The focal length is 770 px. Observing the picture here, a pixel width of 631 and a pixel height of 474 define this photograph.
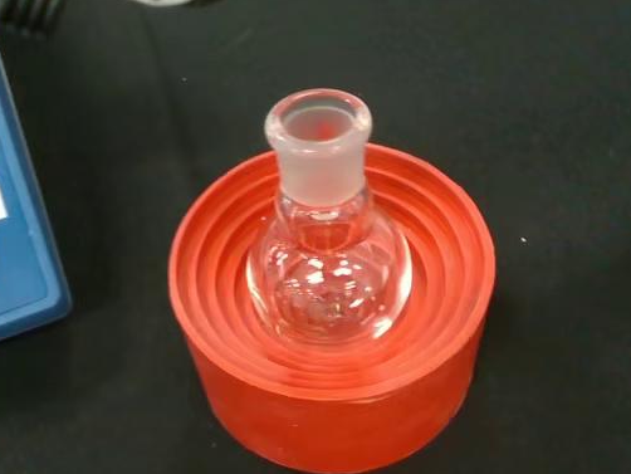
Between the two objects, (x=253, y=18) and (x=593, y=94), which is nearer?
(x=593, y=94)

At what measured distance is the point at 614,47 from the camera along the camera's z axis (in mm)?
353

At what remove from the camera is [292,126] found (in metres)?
0.20

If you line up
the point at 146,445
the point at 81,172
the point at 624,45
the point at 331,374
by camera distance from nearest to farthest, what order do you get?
the point at 331,374, the point at 146,445, the point at 81,172, the point at 624,45

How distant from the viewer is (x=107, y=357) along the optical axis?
26.1cm

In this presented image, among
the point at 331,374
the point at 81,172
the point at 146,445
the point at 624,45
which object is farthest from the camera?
the point at 624,45

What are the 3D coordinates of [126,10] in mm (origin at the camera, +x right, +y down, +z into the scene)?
(-96, -115, 389)

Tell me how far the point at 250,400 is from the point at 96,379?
0.07 meters

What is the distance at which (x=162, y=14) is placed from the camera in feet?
1.27

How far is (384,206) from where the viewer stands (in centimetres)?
25.0

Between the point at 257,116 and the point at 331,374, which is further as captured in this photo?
the point at 257,116

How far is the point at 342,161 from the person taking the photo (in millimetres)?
188

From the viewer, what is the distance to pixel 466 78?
1.130 ft

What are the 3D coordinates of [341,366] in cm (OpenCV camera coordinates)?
(0.7, 3.6, 21.3)

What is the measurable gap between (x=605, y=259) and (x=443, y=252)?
0.258ft

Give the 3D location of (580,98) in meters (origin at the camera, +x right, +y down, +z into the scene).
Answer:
(0.112, -0.059, 0.332)

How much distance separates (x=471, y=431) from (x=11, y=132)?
0.19m

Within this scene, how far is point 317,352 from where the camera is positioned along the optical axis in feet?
0.72

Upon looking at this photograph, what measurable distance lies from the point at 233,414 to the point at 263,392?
0.03m

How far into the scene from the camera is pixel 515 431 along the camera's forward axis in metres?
0.24

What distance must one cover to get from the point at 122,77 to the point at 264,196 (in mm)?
144

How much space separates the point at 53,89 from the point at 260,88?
0.315ft

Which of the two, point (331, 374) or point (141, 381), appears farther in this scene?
point (141, 381)
